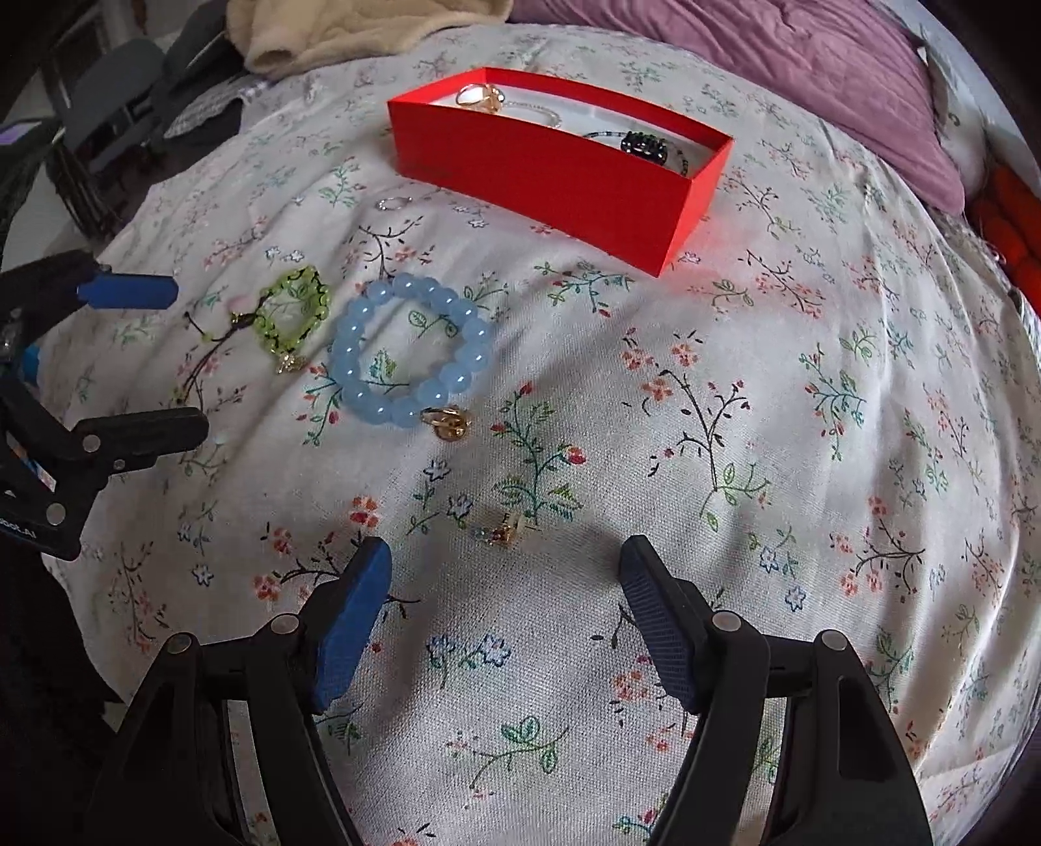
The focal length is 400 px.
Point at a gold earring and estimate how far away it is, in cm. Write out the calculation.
Location: (449, 422)
Edges: (425, 423), (469, 423)
Apparent size = 469 - 425 = 44 px
Real size ~ 1.6 cm
Depth = focal length * real size / apparent size = 400 * 1.6 / 44 = 14.5 cm
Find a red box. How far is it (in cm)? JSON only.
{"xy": [554, 175], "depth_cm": 15.9}
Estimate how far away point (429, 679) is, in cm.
9.9
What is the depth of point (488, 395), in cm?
14.9
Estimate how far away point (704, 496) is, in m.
0.13
